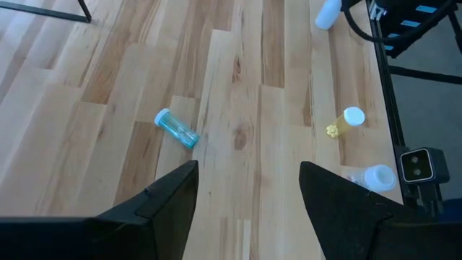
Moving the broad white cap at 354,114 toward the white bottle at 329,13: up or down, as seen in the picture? Up.
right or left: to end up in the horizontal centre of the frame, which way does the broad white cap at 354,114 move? Left.
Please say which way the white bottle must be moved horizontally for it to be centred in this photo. Left.
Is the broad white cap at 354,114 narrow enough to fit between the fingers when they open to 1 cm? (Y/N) N.
